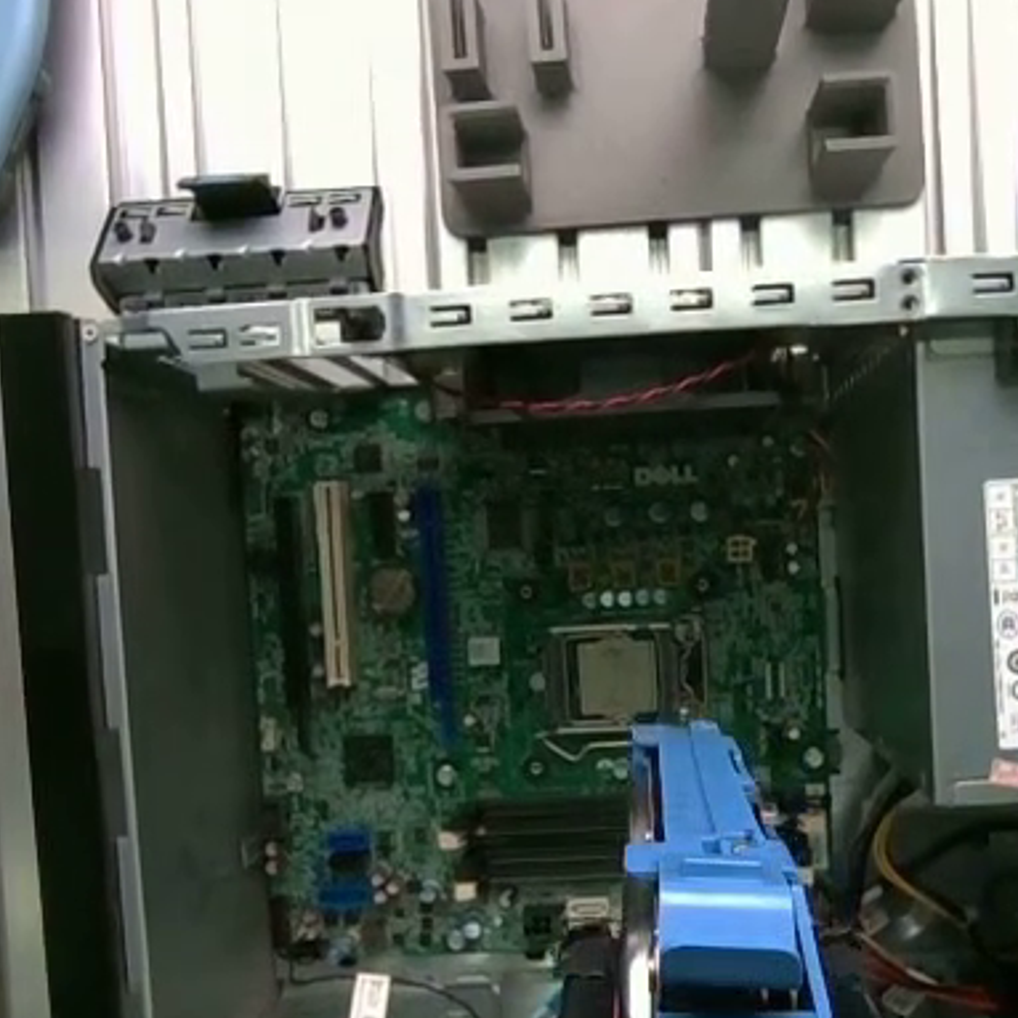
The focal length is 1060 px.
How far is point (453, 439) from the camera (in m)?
0.44
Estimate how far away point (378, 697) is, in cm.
44.5
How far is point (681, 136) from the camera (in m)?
0.45
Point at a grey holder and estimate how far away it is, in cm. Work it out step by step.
Pixel: (631, 75)
Endpoints: (435, 84), (916, 61)
Apparent size = sqrt((916 - 435)**2 + (84 - 61)**2) = 482 px
True size ~ 20.4 cm
Depth = focal length * true size / apparent size = 1060 * 20.4 / 482 = 44.9 cm
